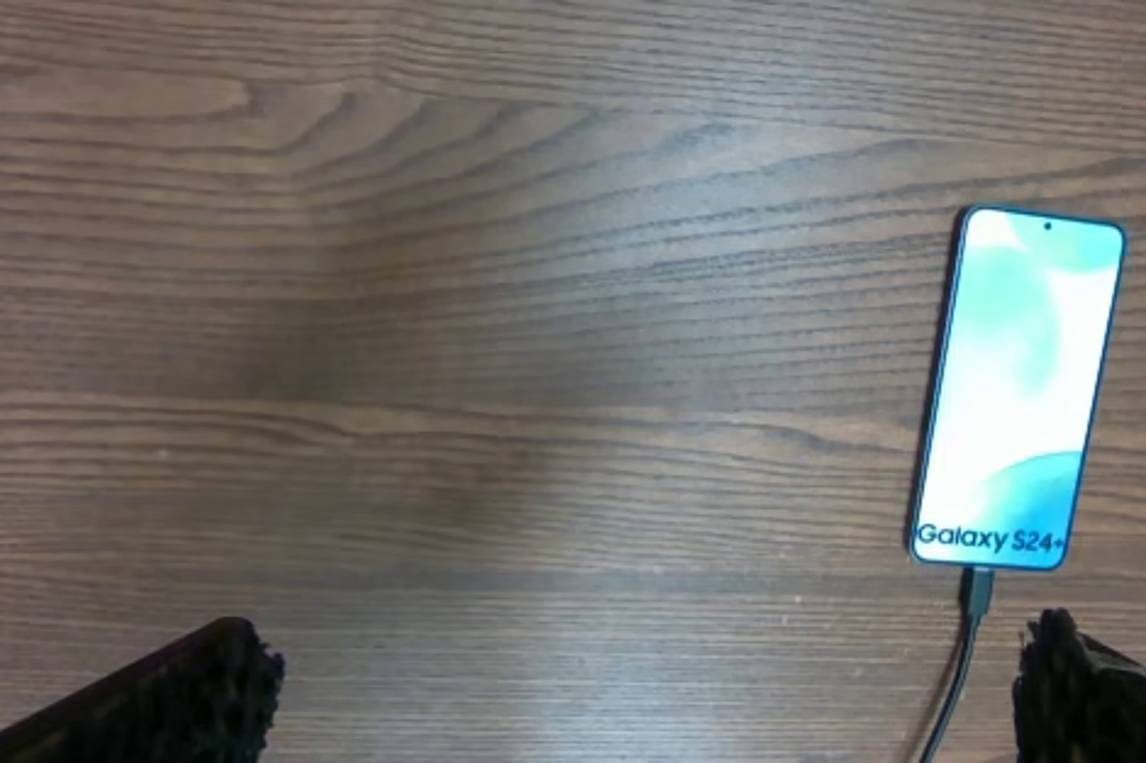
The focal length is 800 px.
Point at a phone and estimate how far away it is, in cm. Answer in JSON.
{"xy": [1039, 262], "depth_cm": 33.6}
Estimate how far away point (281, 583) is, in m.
0.329
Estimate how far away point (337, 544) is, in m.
0.329
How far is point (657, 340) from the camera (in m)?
0.332
